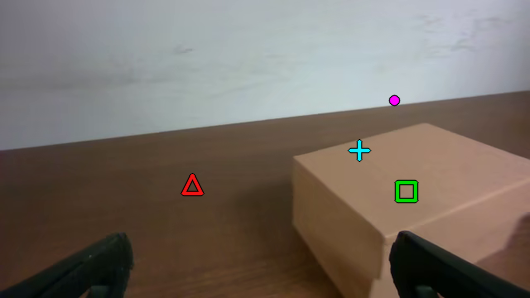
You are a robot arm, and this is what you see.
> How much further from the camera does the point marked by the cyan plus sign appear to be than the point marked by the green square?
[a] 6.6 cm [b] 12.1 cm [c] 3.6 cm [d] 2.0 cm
a
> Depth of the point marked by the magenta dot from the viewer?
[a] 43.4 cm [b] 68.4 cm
b
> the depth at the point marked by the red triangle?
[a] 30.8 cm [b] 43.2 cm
b
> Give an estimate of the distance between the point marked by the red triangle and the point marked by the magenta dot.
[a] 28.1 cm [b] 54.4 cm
b
